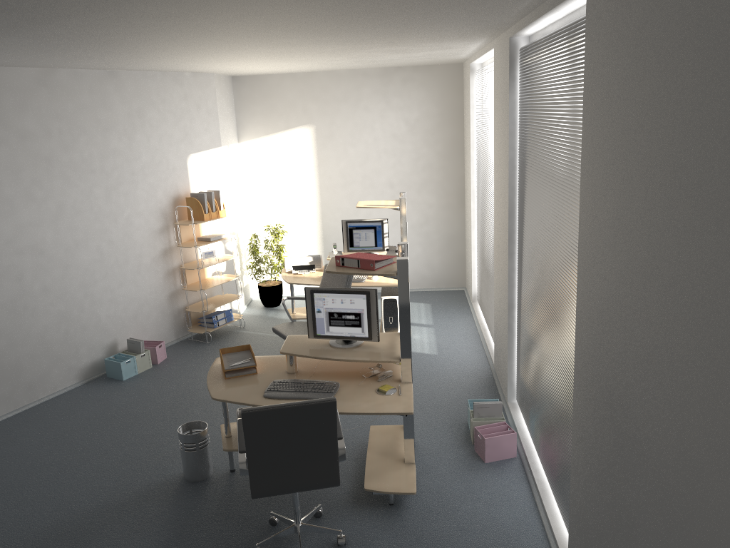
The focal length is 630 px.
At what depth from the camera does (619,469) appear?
8.03 feet

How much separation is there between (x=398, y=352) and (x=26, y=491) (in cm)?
281

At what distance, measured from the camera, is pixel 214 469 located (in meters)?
4.61

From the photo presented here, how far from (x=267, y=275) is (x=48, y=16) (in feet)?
19.7

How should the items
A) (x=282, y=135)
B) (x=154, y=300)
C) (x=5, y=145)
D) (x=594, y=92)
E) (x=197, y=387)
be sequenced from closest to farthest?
(x=594, y=92)
(x=5, y=145)
(x=197, y=387)
(x=154, y=300)
(x=282, y=135)

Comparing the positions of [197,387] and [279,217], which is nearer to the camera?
[197,387]

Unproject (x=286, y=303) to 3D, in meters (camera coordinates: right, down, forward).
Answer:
(-1.07, 0.40, 8.57)

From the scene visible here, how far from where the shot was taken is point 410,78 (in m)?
8.12

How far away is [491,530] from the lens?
3.79m

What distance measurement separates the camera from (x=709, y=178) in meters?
1.64

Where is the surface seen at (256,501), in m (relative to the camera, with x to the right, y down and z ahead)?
(-0.72, 1.51, 4.20)

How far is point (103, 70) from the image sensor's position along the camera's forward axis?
620cm

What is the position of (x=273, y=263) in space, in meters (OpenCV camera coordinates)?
(-1.19, -0.13, 8.23)

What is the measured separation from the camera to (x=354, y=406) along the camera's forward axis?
3861mm

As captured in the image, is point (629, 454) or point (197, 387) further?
point (197, 387)

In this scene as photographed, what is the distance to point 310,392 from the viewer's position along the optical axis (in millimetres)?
4040

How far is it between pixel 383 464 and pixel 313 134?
520 cm

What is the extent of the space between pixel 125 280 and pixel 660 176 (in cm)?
580

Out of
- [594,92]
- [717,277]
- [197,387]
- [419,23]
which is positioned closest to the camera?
[717,277]

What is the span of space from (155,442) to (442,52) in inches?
176

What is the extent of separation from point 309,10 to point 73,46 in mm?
1951

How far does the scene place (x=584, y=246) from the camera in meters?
2.82
